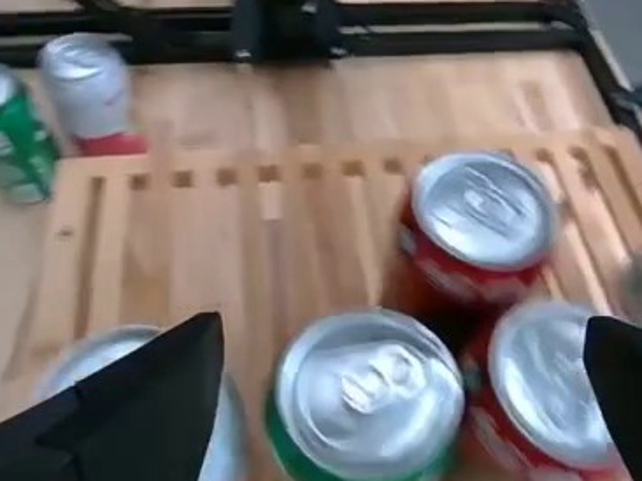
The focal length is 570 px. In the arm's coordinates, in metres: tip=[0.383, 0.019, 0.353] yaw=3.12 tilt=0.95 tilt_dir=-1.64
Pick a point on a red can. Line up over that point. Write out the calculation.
Red can: pixel (535, 430)
Where the gripper would land: (384, 434)
Error right in the picture ~ 0.048 m
Error up in the picture ~ 0.003 m
Picture right, in the arm's axes = (cos(yaw), sin(yaw)) = (cos(3.12), sin(3.12)) = (-1.000, 0.022)
Picture up, in the arm's axes = (-sin(yaw), cos(yaw)) = (-0.022, -1.000)
Move = error right * picture right + error up * picture up = 0.048 * (-1.000, 0.022) + 0.003 * (-0.022, -1.000) = (-0.048, -0.002) m
New position = tip + move = (0.383, 0.019) + (-0.048, -0.002) = (0.335, 0.017) m
Distance to move = sqrt((-0.048)**2 + (-0.002)**2) = 0.048 m
Already lined up (within 0.02 m)? 0.048 >= 0.02, so no
